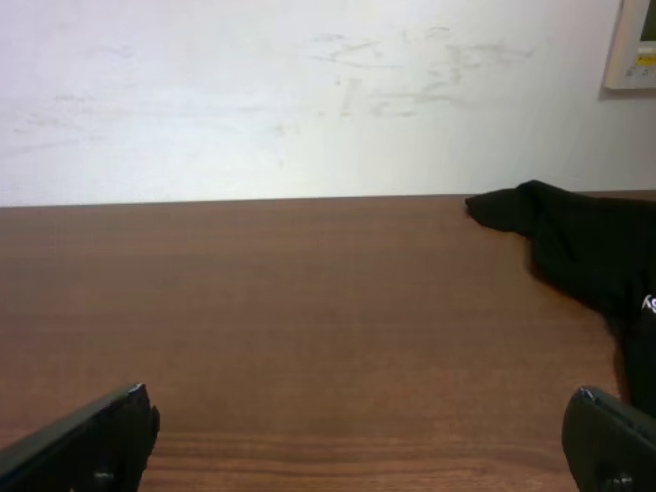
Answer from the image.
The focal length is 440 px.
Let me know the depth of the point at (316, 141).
Around 592 mm.

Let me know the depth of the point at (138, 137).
Around 600 mm.

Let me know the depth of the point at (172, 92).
Around 570 mm.

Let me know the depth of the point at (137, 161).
Around 618 mm.

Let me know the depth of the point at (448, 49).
Around 527 mm.

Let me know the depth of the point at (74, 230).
Around 582 mm.

